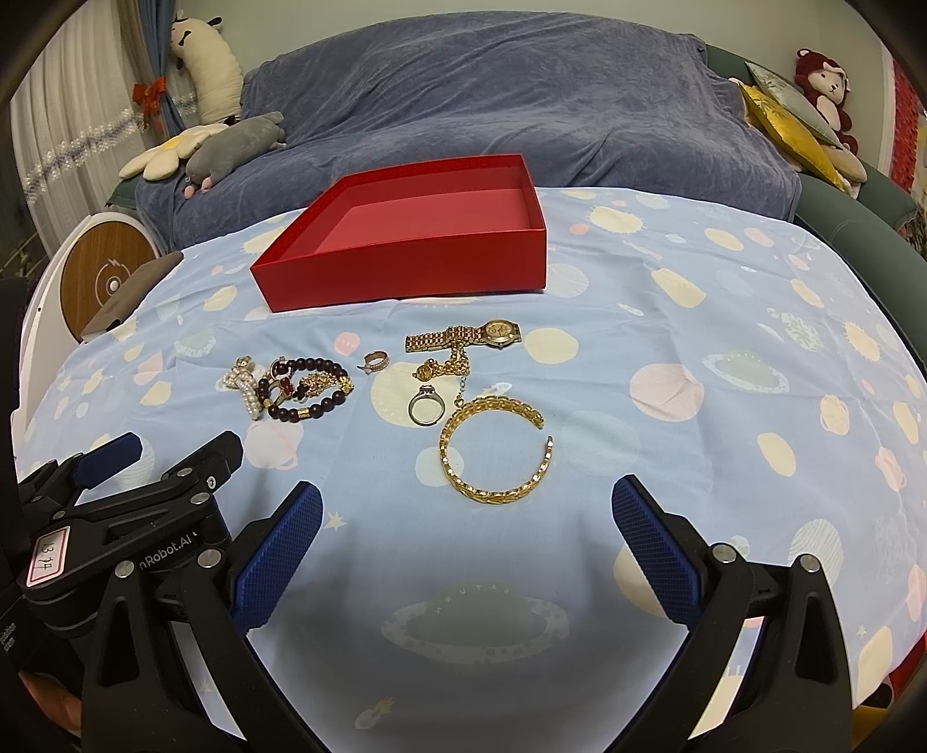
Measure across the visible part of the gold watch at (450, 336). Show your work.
True size ≈ 7.5 cm
Endpoints: (407, 338), (519, 333)
Size in the image = √((519 − 407)² + (338 − 333)²) = 112 px
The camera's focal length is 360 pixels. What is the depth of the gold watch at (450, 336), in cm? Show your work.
Distance from the camera = focal length × true size ÷ size in the image = 360 × 7.5 ÷ 112 = 24.1 cm
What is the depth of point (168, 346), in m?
0.275
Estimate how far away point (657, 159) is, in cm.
68.7
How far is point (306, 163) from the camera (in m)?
0.806
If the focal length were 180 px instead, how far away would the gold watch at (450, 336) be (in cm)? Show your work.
Distance from the camera = focal length × true size ÷ size in the image = 180 × 7.5 ÷ 112 = 12.1 cm
